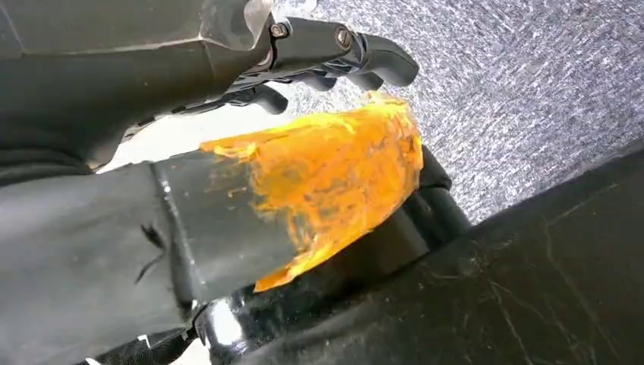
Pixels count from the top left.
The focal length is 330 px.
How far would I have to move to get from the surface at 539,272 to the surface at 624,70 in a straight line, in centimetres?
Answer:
Roughly 46.7 cm.
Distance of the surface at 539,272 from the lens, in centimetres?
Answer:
7.3 cm, roughly.
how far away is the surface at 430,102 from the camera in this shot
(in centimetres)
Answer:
Approximately 57.7 cm.
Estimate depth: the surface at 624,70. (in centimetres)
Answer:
The camera is 38.6 cm from the surface at 624,70.
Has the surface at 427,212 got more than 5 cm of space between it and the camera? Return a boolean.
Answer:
true
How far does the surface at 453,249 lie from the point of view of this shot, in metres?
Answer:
Its depth is about 0.076 m.
